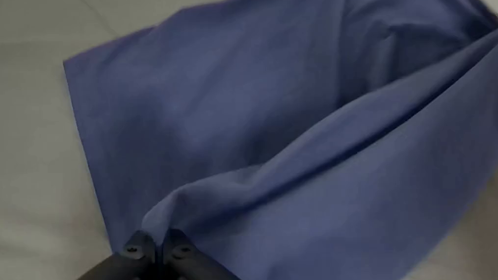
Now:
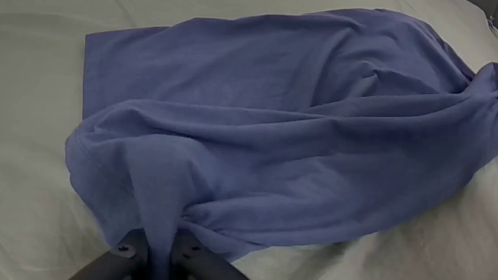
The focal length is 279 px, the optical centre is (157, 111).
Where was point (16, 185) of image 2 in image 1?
[52, 268]
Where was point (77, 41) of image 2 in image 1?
[56, 70]
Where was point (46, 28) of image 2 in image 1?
[18, 59]
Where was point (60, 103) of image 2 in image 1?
[62, 159]
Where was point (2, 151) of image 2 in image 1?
[22, 233]
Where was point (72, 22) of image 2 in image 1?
[44, 44]
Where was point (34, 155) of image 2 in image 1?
[57, 231]
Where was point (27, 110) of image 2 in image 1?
[31, 176]
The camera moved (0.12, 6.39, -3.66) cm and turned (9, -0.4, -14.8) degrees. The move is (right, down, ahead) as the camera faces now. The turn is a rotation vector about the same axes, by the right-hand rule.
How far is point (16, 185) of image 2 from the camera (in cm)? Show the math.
Match in image 1: (52, 268)
Lens distortion: too large to triangulate
Depth by eye ≈ 20.0 cm
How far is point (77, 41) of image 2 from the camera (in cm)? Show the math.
Match in image 1: (56, 70)
Lens distortion: small
Corrected for the turn = (56, 70) rotated by (-9, 0.4, 14.8) degrees = (68, 90)
Disparity in y = 90 - 41 = 49 px
Pixels from centre = 90 - 111 = -21 px
Depth = (focal length * move down - pixels from centre * move ahead) / disparity = (279 * 6.39 - (-21) * (-3.66)) / 49 = (1782.81 - 76.86) / 49 = 1705.95 / 49 = 34.8 cm
